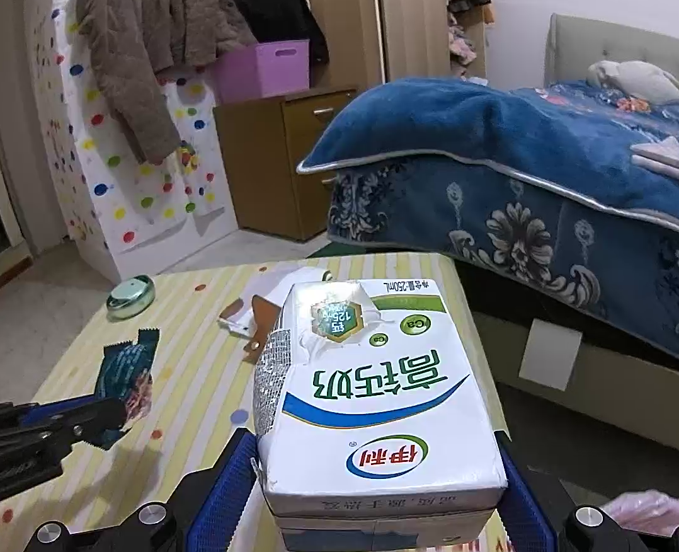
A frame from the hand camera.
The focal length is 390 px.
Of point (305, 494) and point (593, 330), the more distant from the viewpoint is point (593, 330).
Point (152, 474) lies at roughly 22.8 cm from the camera.
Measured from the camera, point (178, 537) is 6.2 cm away.
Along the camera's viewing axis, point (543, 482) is 7.5 cm out.
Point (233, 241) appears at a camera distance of 169.1 cm.
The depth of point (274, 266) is 48.1 cm.
